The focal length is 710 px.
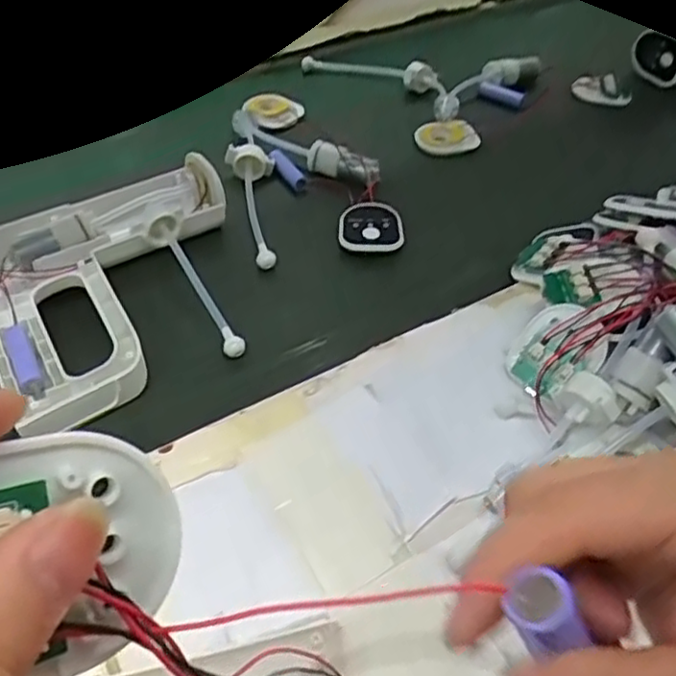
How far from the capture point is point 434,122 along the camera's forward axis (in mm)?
668

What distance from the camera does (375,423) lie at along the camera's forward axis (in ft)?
1.339

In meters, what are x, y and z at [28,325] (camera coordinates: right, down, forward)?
(-0.201, -0.008, 0.458)

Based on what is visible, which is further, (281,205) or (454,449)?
(281,205)

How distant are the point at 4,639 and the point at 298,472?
11.17 inches

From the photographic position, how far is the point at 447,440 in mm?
405

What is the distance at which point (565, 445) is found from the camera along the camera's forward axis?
0.404 m

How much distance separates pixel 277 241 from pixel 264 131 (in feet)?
0.513

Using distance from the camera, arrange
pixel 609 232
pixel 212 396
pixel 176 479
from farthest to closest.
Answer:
pixel 609 232
pixel 212 396
pixel 176 479

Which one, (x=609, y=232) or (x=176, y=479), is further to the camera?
(x=609, y=232)

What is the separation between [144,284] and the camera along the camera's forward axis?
0.501 m

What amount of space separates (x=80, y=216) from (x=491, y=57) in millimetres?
446

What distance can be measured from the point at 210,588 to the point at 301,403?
0.118 m

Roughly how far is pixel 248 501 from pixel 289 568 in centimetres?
4.3

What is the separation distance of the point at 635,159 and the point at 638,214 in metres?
0.259

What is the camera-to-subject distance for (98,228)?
0.518 metres

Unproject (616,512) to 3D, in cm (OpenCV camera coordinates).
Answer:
(6.1, 3.8, 15.6)

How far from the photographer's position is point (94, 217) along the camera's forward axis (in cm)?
52.2

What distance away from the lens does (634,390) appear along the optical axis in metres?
0.392

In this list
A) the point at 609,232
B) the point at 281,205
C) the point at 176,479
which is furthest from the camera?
the point at 281,205

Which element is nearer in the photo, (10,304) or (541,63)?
(10,304)

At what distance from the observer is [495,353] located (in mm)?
441

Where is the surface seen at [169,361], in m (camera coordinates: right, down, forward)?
(-0.111, 0.015, 0.466)
